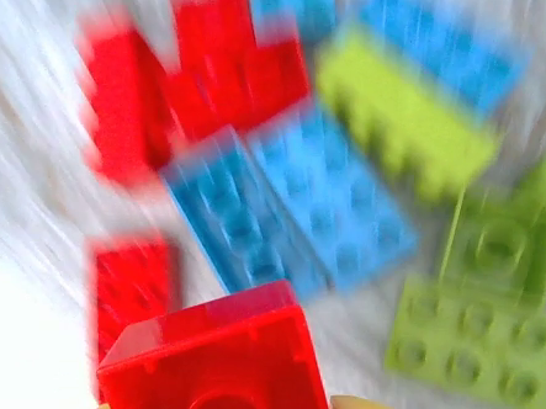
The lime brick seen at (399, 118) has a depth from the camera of 15.5 cm.
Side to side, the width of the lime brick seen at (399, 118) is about 2.9 cm.
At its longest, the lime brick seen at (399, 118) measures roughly 6.4 cm.
